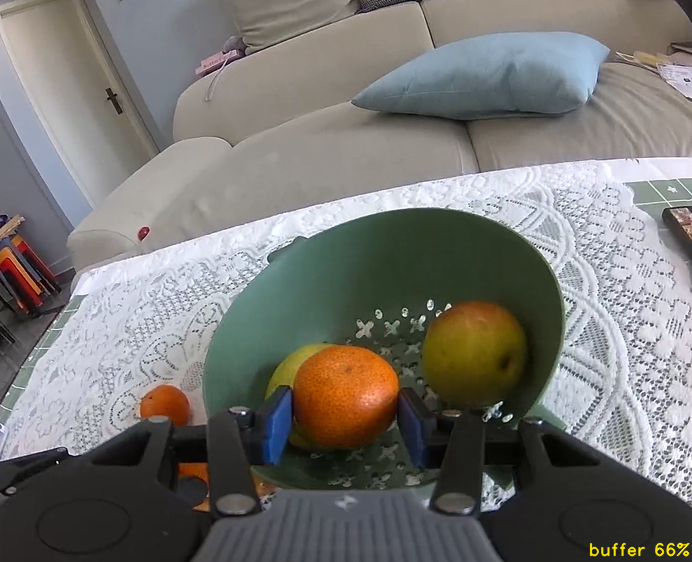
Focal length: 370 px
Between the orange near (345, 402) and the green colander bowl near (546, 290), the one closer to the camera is the orange.
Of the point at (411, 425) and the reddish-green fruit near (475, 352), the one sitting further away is the reddish-green fruit near (475, 352).
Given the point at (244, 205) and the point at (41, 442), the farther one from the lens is the point at (244, 205).
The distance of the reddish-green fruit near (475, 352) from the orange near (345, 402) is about 0.085 meters.
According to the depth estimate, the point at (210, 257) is 0.510 meters from the camera.
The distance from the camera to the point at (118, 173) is 2.373 meters.
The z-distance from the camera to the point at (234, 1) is 0.998 meters.
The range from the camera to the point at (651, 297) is 0.214 meters.
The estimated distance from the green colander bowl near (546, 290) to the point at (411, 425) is 0.109 meters.
